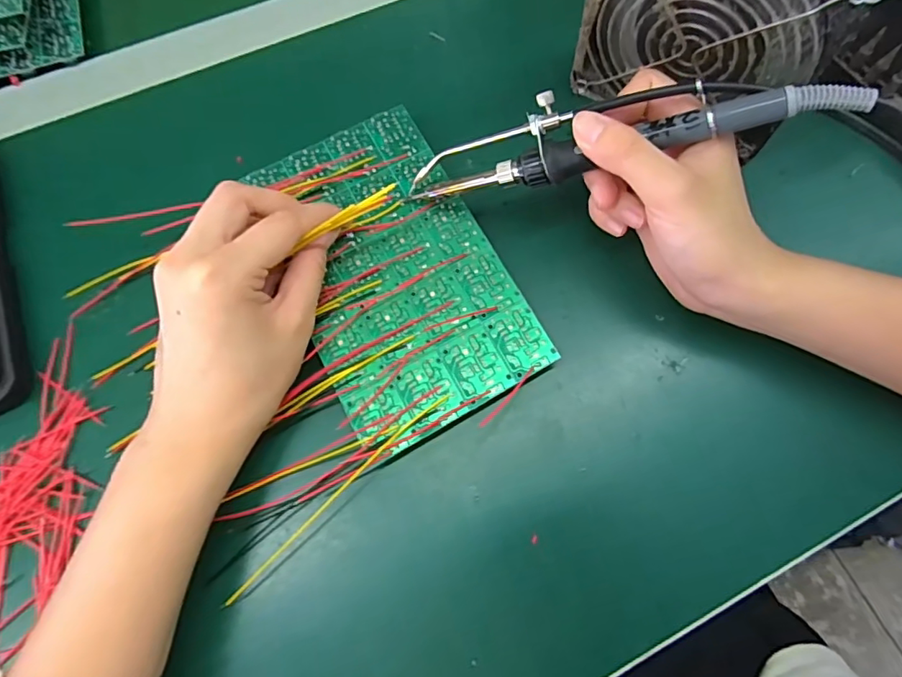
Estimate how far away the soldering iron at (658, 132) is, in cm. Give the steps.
Edges: (409, 194), (875, 90)
Actual span across the line of sight ≈ 22.3 cm
Span in the image = √((875 − 409)² + (194 − 90)²) = 477 px
Focal length ≈ 530 px
Distance = focal length × actual span / span in the image = 530 × 22.3 / 477 = 24.8 cm
